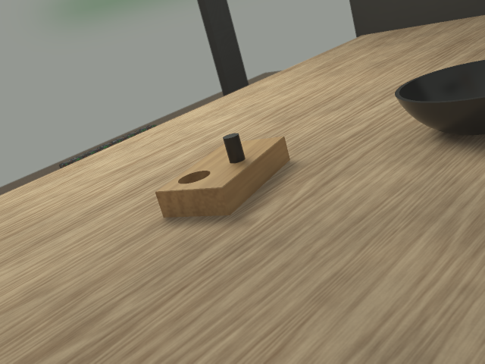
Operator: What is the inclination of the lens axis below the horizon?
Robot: Around 18°
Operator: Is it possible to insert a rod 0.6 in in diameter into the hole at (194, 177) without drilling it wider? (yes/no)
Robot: Yes
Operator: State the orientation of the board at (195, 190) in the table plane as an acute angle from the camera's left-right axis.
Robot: Around 61°
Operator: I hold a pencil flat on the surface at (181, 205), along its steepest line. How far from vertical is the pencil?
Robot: Around 0°
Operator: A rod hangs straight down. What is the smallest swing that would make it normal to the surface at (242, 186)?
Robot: Around 90°
